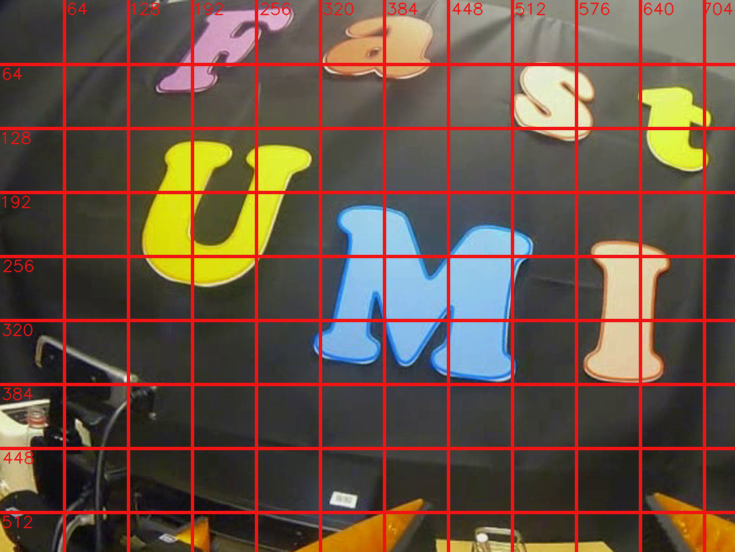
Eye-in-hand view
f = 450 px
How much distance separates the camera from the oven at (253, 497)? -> 427 mm.
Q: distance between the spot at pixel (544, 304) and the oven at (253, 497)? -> 565 mm.
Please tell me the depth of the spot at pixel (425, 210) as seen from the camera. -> 761 mm.
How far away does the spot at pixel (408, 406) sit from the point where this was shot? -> 695 mm.
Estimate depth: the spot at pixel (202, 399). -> 746 mm.
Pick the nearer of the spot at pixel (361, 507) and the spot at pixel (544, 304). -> The spot at pixel (361, 507).
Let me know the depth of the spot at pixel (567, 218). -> 735 mm.
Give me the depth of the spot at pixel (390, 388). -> 705 mm.
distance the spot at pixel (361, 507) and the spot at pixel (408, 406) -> 276 mm.
